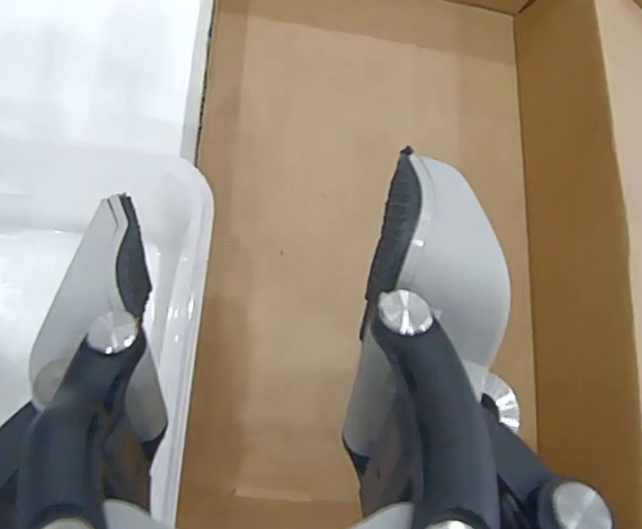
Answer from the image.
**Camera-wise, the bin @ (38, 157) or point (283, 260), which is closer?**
bin @ (38, 157)

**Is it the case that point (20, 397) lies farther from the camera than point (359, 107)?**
Nope.

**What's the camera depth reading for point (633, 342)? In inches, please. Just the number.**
10.3

